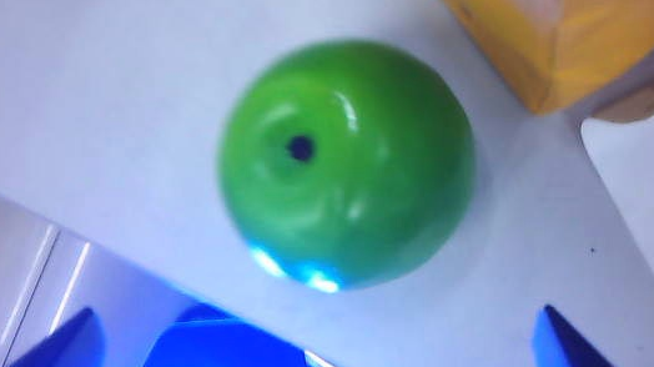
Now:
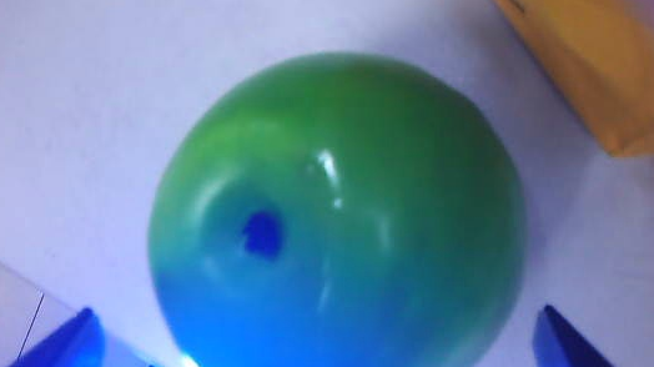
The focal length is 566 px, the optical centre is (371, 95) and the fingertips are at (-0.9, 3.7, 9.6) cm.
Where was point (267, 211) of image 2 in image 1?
[303, 133]
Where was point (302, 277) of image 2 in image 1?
[327, 174]
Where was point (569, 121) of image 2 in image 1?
[507, 95]
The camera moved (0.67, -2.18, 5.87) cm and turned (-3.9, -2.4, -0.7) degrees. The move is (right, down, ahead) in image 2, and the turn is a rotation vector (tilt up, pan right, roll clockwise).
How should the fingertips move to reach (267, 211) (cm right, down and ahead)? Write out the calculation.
Same point in image 1: (303, 133)
Lens distortion: small
With the camera's turn undone = (303, 133) rotated by (3.9, 2.4, 0.7) degrees = (327, 94)
Disparity in y = 94 - 211 = -117 px
Pixels from centre = 94 - 95 = -1 px
Depth = (focal length · move down - pixels from centre · move ahead) / disparity = (566 · (-2.18) - (-1) · 5.87) / (-117) = (-1233.88 - (-5.87)) / (-117) = -1228.01 / (-117) = 10.5 cm
Right of the camera = (x - centre x) · depth / focal length = (267 - 371) · 10.5 / 566 = -1.9 cm
Down from the camera = (y - centre y) · depth / focal length = (211 - 95) · 10.5 / 566 = 2.2 cm
From the fingertips = (right, down, depth) - fingertips = (-1.9, 2.2, 10.5) - (-0.9, 3.7, 9.6) = (-1.0, -1.5, 0.9) cm
If I closed now, would that point be between the fingertips? no
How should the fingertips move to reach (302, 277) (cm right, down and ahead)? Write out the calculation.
Same point in image 1: (327, 174)
Lens distortion: small
With the camera's turn undone = (327, 174) rotated by (3.9, 2.4, 0.7) degrees = (350, 134)
Disparity in y = 134 - 277 = -143 px
Pixels from centre = 134 - 95 = 39 px
Depth = (focal length · move down - pixels from centre · move ahead) / disparity = (566 · (-2.18) - 39 · 5.87) / (-143) = (-1233.88 - 228.93) / (-143) = -1462.81 / (-143) = 10.2 cm
Right of the camera = (x - centre x) · depth / focal length = (302 - 371) · 10.2 / 566 = -1.2 cm
Down from the camera = (y - centre y) · depth / focal length = (277 - 95) · 10.2 / 566 = 3.3 cm
From the fingertips = (right, down, depth) - fingertips = (-1.2, 3.3, 10.2) - (-0.9, 3.7, 9.6) = (-0.3, -0.4, 0.6) cm
If I closed now, would that point be between the fingertips? maybe
